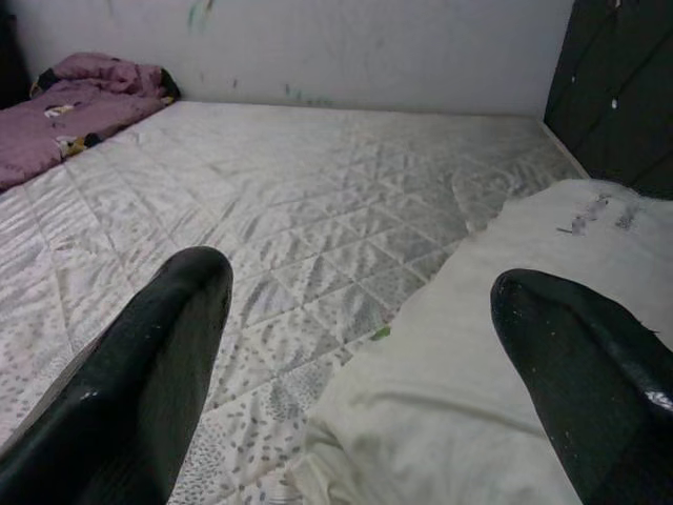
> Estimate the distance between the camera and pixel (509, 471). Answer in m. Tell me briefly.
0.301 meters.
> camera to pixel (381, 409) distance pls
Answer in m. Tell me briefly.
Estimated at 0.363 meters.
> Guess how far pixel (583, 81) is from the lens. Answer in m. Tell me briefly.
Looks like 1.080 meters.
> Estimate the distance between the camera and pixel (652, 83). Answer in m. Tell me briefly.
Roughly 0.794 meters.
> is pixel (422, 140) nearer to camera compared to pixel (523, 456)
nope
> What distance separates pixel (422, 140) from pixel (362, 195) in m? Tell me briefly.
Straight line: 0.386 meters.
> What's the distance from my viewpoint to pixel (362, 195) in m? Tell me briefly.
0.921 meters.
